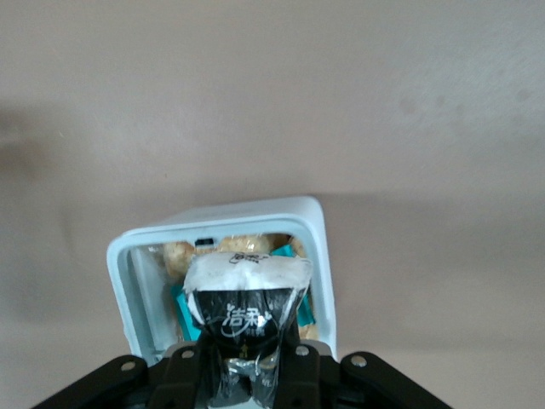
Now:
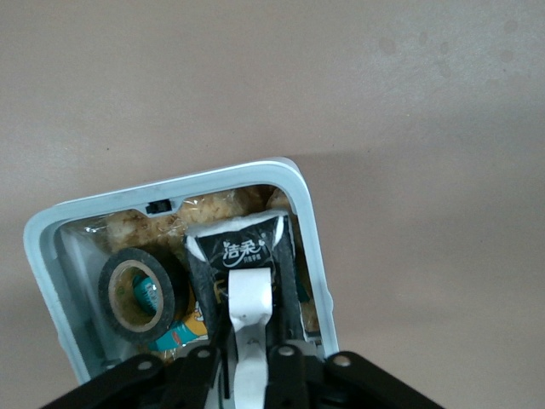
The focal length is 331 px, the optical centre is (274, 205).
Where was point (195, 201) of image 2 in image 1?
[231, 238]
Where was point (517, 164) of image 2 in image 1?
[523, 217]
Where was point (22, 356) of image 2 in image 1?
[86, 335]
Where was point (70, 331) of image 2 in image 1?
[132, 326]
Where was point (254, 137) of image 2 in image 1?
[286, 175]
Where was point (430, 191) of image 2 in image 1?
[439, 234]
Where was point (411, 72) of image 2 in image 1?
[428, 129]
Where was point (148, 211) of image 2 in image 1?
[196, 244]
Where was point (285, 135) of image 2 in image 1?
[313, 175]
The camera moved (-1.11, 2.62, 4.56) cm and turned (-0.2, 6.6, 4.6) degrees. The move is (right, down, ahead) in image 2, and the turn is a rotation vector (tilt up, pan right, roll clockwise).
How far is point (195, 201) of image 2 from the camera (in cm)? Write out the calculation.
In image 1: (231, 238)
Lens distortion: small
Corrected for the turn = (231, 238) rotated by (0.2, -6.6, -4.6) degrees = (194, 242)
Parallax in y = 242 − 201 = 41 px
Pixels from centre = 242 − 205 = 37 px
Depth = (focal length × move down − pixels from centre × move ahead) ÷ parallax = (331 × 2.62 − 37 × 4.56) ÷ 41 = (867.22 − 168.72) ÷ 41 = 698.5 ÷ 41 = 17.0 cm
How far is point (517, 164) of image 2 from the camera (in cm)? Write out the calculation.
In image 1: (523, 217)
Lens distortion: small
Corrected for the turn = (523, 217) rotated by (0.2, -6.6, -4.6) degrees = (468, 198)
Parallax in x = 468 − 517 = -49 px
Pixels from centre = 468 − 274 = 194 px
Depth = (focal length × move right − pixels from centre × move ahead) ÷ parallax = (331 × (-1.11) − 194 × 4.56) ÷ (-49) = (-367.41 − 884.64) ÷ (-49) = -1252.05 ÷ (-49) = 25.6 cm
